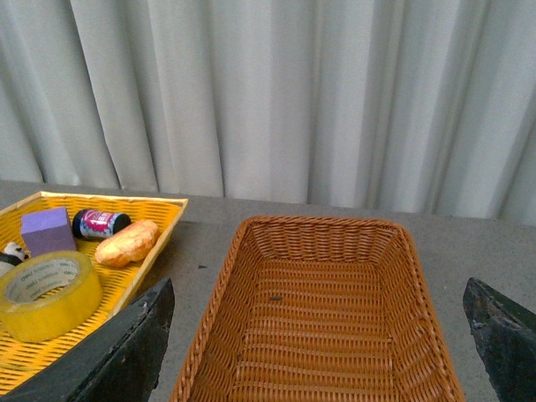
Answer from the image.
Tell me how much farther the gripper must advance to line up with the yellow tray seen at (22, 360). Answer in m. 0.174
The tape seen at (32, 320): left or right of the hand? left
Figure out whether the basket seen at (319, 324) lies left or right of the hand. right
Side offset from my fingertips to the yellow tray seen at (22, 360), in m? left by 0.299
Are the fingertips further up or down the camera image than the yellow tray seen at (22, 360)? up
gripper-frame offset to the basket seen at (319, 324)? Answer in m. right by 0.034; down by 0.261; forward by 0.217
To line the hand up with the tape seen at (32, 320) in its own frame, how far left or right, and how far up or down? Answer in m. left by 0.291; down by 0.236
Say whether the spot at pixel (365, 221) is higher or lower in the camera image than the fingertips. higher
